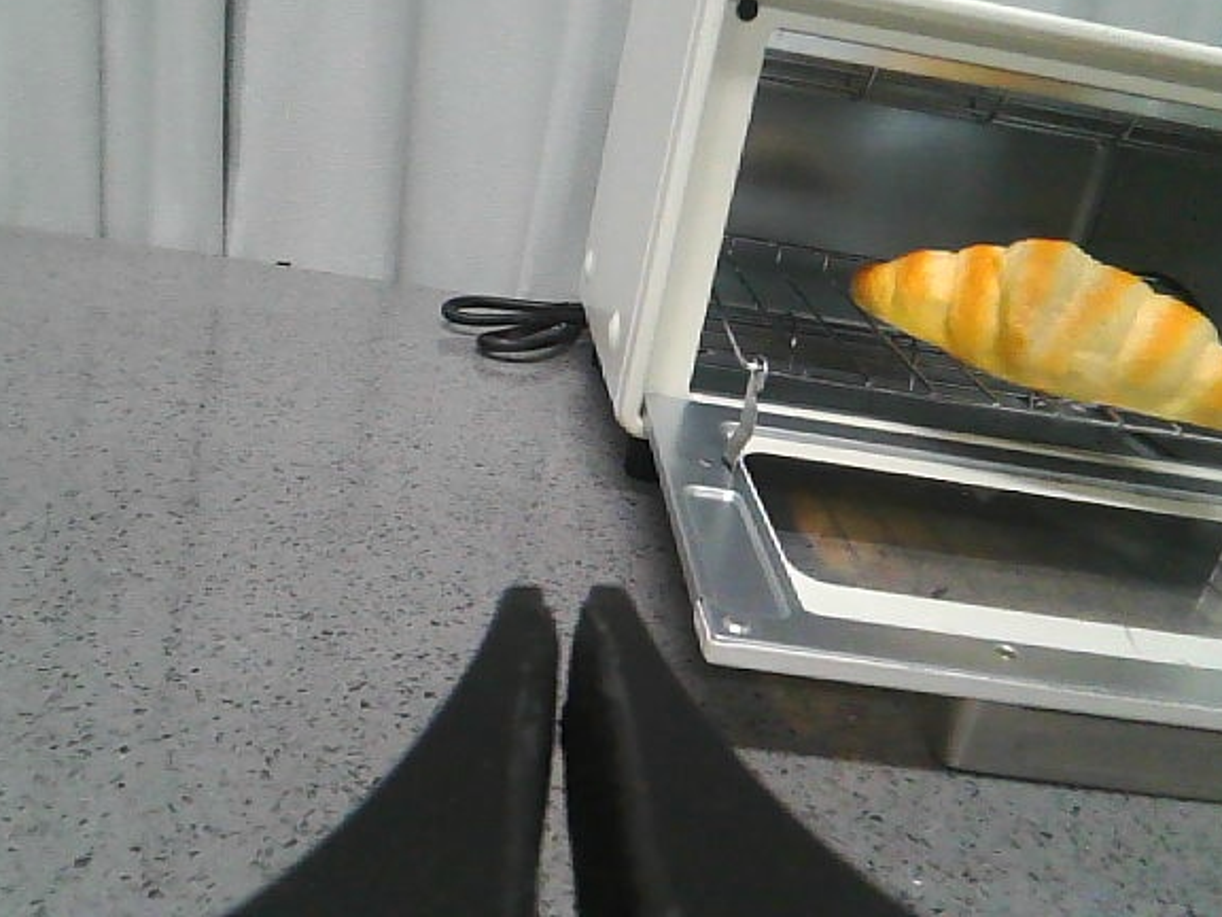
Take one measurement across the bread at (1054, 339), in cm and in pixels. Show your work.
Physical span ≈ 5.5 cm
Opposite edges: (1039, 390), (1081, 250)
Apparent span = √((1081 − 1039)² + (390 − 250)²) = 146 px
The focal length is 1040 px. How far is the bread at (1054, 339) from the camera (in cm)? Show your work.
Depth = focal length × physical span ÷ apparent span = 1040 × 5.5 ÷ 146 = 39.2 cm
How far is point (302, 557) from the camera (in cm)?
33.5
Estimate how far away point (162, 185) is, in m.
0.640
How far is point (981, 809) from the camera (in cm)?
27.4
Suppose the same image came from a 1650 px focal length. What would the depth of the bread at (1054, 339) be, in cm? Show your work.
Depth = focal length × physical span ÷ apparent span = 1650 × 5.5 ÷ 146 = 62.2 cm
